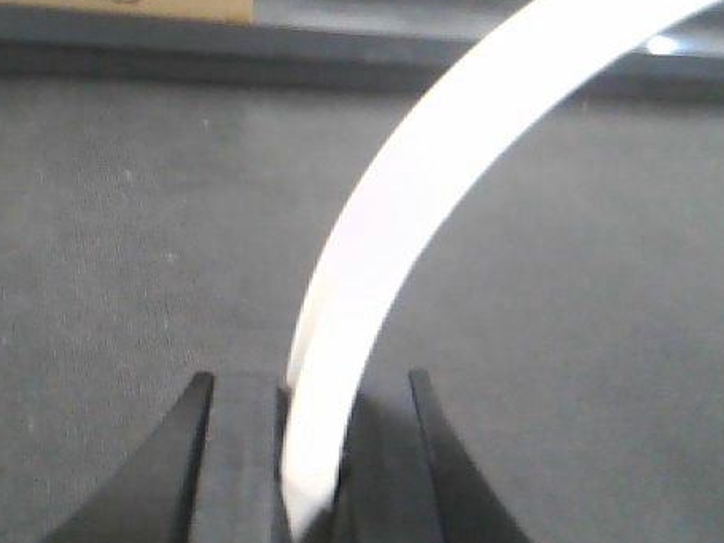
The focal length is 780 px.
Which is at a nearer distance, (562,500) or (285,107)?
(562,500)

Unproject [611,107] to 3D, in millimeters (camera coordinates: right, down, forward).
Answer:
(316, -209, 1019)

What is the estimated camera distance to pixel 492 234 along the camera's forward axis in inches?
29.10

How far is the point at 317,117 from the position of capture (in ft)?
2.732

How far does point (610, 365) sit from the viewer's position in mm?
638

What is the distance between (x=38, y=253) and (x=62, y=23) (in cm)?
27.6

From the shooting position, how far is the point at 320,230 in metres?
0.681

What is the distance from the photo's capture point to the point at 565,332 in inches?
25.79

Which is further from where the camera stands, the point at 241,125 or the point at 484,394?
the point at 241,125

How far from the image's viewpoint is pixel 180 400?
0.110m

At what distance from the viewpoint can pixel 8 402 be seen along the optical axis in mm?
471

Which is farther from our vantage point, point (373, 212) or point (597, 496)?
point (597, 496)

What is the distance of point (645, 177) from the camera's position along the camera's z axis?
2.931ft

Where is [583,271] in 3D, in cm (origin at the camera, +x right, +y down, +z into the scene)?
(19.7, -0.1, 72.8)

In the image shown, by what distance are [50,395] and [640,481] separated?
38.5 centimetres

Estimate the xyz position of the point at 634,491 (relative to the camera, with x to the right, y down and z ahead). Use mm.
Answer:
(174, 141, 544)

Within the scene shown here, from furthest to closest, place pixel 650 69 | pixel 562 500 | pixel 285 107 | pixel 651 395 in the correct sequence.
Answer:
pixel 650 69 > pixel 285 107 > pixel 651 395 > pixel 562 500

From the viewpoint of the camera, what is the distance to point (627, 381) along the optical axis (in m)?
0.627

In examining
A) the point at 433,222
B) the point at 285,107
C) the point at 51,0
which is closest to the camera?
the point at 433,222

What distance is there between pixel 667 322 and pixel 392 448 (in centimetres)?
65.2

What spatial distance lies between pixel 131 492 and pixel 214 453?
1.3 cm

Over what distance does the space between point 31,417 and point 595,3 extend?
45.0 cm

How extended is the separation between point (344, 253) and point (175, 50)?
0.739m
